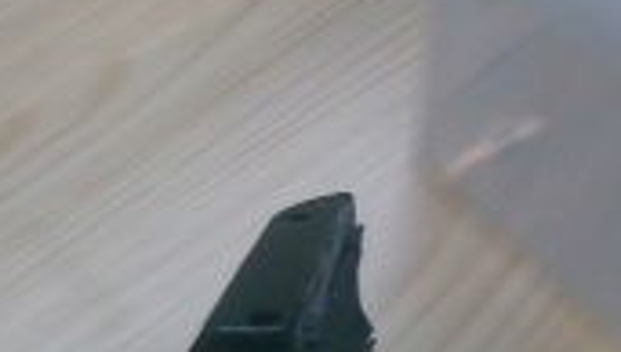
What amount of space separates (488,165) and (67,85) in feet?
0.437

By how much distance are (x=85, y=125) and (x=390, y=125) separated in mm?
92

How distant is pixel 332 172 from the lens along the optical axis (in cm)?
23.7

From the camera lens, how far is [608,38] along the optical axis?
0.182 metres

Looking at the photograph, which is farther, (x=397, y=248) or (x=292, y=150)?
(x=292, y=150)

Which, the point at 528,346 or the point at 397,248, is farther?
the point at 397,248

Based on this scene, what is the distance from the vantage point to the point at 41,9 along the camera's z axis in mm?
285

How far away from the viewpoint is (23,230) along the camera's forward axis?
0.786ft

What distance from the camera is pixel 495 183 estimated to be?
228 mm

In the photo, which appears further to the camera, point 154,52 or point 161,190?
point 154,52

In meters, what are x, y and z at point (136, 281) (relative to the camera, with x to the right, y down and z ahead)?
(-0.046, 0.029, 0.226)

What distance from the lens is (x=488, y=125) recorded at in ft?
0.786

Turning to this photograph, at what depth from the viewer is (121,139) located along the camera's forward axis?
253 mm

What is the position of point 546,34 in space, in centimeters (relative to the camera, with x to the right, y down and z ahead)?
(6.1, -3.7, 20.2)

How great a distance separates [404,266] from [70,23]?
0.462ft

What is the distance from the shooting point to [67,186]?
0.806ft

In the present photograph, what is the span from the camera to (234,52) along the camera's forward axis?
267 mm

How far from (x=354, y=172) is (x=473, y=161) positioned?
36 mm

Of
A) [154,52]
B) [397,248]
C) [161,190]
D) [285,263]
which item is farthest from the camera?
[154,52]

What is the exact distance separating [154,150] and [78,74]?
0.131ft

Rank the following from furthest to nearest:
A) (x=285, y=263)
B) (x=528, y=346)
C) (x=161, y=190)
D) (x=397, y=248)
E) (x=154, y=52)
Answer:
1. (x=154, y=52)
2. (x=161, y=190)
3. (x=397, y=248)
4. (x=528, y=346)
5. (x=285, y=263)

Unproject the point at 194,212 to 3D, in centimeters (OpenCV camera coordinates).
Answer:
(-3.2, 1.1, 23.6)
